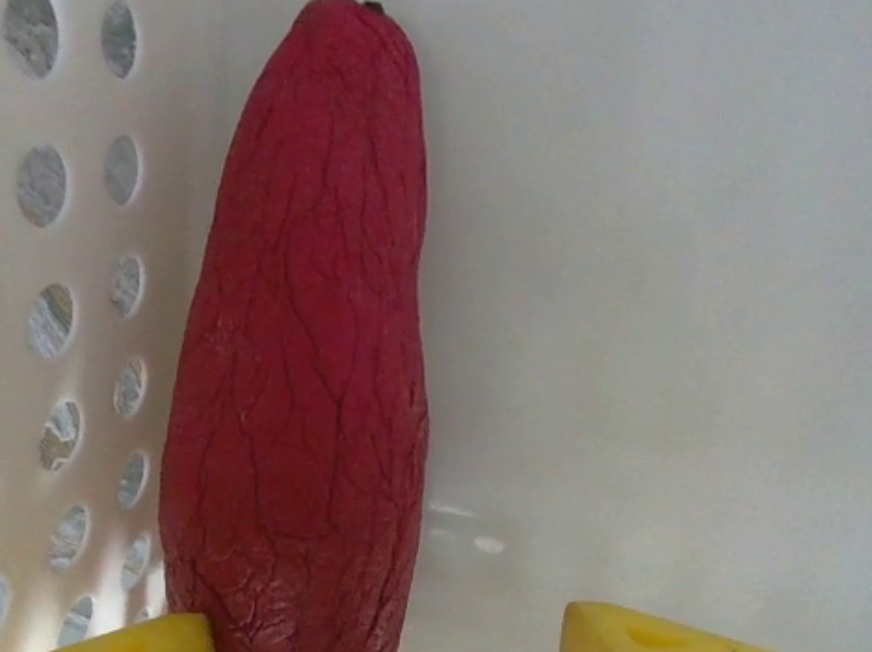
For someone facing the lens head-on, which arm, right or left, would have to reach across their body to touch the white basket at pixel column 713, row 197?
right
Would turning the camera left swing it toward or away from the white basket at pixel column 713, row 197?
away from
